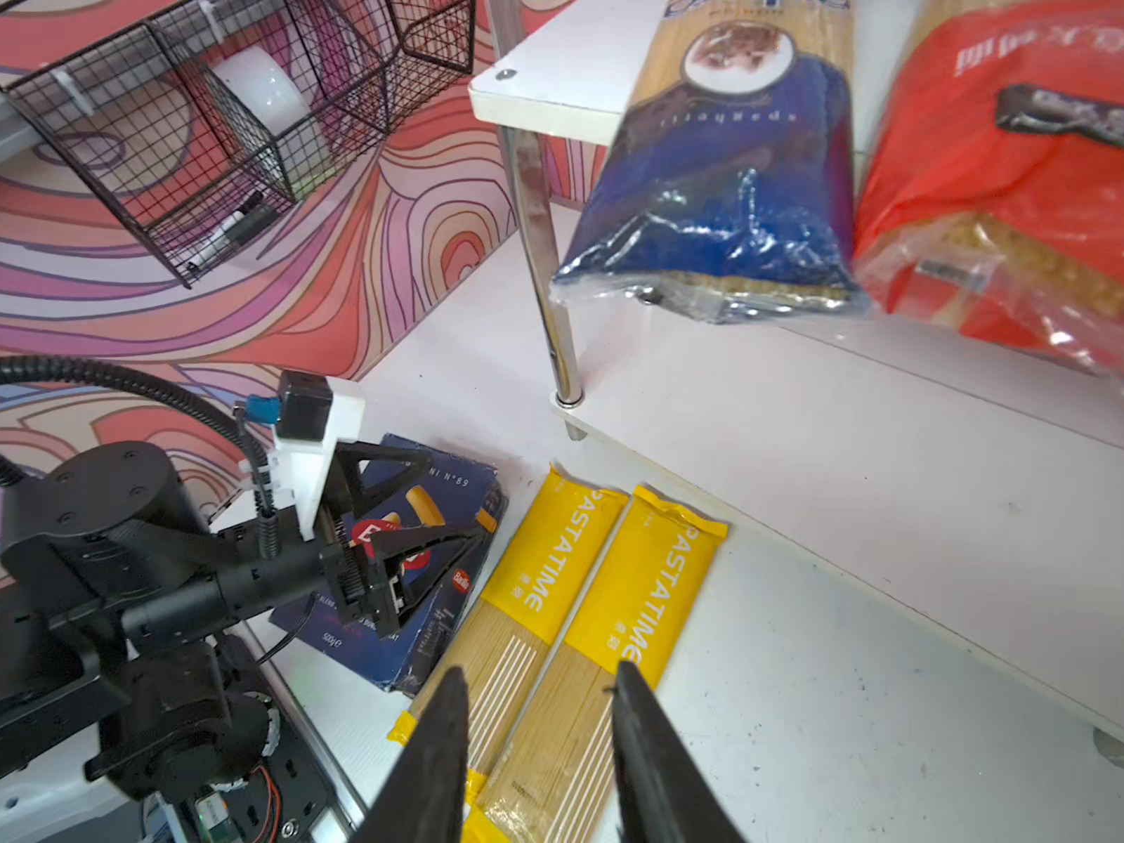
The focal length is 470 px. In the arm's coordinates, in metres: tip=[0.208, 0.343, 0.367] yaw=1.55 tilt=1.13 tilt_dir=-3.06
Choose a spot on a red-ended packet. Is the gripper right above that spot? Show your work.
Red-ended packet: pixel (1044, 226)
Going straight down, the gripper lands at: (620, 775)
Offset right in the picture ~ 0.129 m
Offset up in the picture ~ 0.084 m
Picture right, in the arm's axes = (cos(yaw), sin(yaw)) = (cos(1.55), sin(1.55)) = (0.021, 1.000)
Picture up, in the arm's axes = (-sin(yaw), cos(yaw)) = (-1.000, 0.021)
Move = offset right * picture right + offset up * picture up = 0.129 * (0.021, 1.000) + 0.084 * (-1.000, 0.021) = (-0.081, 0.131) m
Target = tip + move = (0.208, 0.343) + (-0.081, 0.131) = (0.127, 0.474) m
Distance to move = sqrt((-0.081)**2 + 0.131**2) = 0.154 m
Lined up (within 0.02 m)? 0.154 >= 0.02, so no
